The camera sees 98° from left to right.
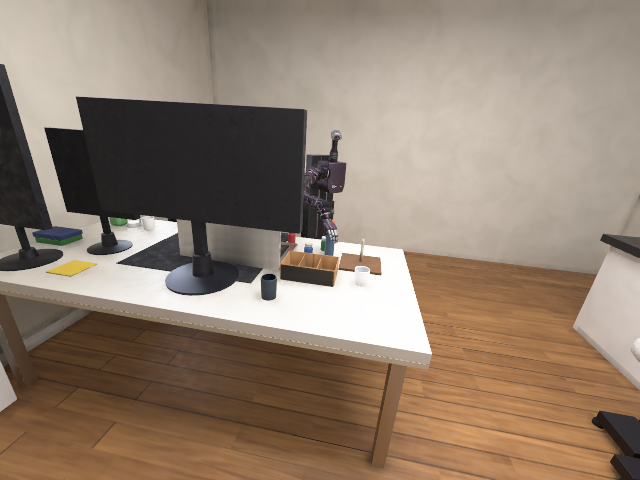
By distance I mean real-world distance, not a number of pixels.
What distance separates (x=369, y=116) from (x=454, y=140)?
41.54 inches

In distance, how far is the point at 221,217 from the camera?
123.3 cm

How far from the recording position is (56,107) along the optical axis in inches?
72.99

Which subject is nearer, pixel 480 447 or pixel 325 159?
pixel 480 447

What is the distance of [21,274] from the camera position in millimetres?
1310

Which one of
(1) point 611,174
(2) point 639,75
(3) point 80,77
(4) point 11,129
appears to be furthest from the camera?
(1) point 611,174

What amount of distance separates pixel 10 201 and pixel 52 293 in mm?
519

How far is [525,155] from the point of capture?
324.1cm

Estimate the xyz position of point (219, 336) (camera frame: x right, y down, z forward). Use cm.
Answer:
(-75.1, 72.1, 207.1)

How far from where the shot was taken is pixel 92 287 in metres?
1.246

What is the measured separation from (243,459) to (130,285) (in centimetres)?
97.5

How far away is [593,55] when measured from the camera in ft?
9.303

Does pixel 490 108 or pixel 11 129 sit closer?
pixel 11 129

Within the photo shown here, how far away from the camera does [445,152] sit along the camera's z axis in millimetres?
3374

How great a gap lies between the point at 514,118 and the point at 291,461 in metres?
3.828

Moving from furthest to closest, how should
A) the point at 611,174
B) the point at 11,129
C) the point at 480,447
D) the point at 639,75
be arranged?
the point at 611,174, the point at 639,75, the point at 480,447, the point at 11,129

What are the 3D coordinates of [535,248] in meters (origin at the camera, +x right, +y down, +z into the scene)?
(2.781, 0.110, 3.577)

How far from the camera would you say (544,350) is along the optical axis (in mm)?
2153

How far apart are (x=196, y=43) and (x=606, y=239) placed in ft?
14.452

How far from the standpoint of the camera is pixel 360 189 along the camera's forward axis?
3.702m

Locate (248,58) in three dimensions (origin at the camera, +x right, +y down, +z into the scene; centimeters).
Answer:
(-87.5, -222.1, 339.2)

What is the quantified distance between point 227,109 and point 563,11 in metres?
3.708

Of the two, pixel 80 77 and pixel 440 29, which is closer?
pixel 80 77
